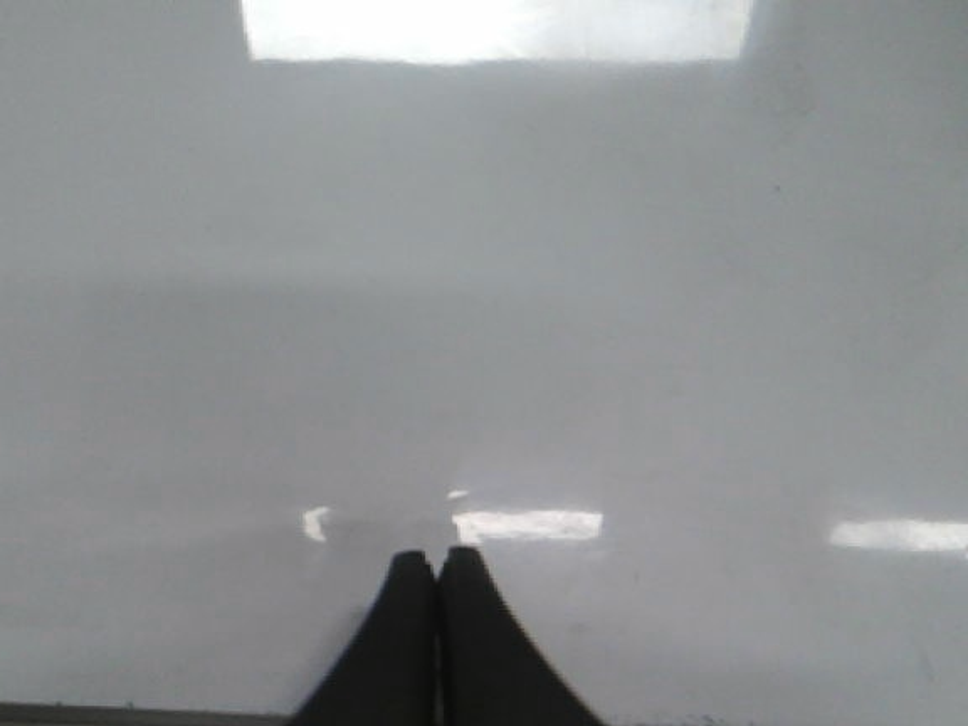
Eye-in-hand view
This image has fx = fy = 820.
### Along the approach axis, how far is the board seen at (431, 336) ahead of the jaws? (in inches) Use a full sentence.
The axial distance from the jaws to the board seen at (431, 336) is 1.7 inches.

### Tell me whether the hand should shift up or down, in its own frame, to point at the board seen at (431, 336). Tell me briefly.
It's up.

